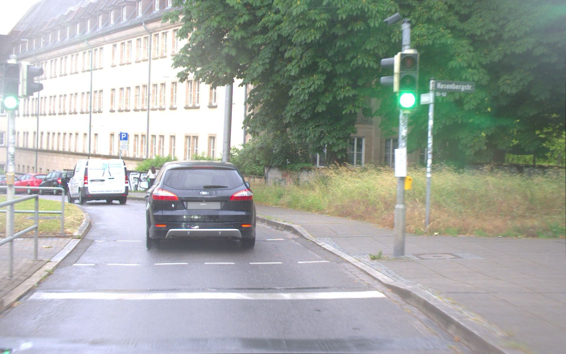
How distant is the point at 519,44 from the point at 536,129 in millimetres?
6070

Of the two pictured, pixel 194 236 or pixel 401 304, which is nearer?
pixel 401 304

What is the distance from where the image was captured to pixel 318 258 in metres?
15.6

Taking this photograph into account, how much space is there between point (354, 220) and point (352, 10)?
7.81m

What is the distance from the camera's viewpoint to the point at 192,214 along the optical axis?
51.2 feet

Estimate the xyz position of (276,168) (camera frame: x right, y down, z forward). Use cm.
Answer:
(-22, -29, 5405)

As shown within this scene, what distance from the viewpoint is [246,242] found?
16386 millimetres

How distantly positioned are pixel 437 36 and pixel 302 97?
824cm

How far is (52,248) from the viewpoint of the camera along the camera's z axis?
16.2 meters

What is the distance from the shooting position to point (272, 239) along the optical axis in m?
19.2

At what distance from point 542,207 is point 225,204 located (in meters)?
7.17

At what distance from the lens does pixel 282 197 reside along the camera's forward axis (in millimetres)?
34461

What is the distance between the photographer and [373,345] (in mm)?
8319

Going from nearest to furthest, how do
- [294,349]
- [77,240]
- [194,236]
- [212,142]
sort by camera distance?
[294,349] < [194,236] < [77,240] < [212,142]

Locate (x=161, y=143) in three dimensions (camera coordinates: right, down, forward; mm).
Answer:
(-9198, -2304, 77575)

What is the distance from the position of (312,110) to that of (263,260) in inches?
738

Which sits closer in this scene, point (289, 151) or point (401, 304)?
point (401, 304)

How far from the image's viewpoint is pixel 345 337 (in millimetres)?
8896

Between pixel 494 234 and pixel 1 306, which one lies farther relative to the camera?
pixel 494 234

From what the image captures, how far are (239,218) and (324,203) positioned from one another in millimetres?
12553

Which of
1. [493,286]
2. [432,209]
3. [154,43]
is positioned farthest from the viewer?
[154,43]

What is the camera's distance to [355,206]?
24.7 meters

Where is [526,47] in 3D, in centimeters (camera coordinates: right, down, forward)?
(697, -353, 2864)
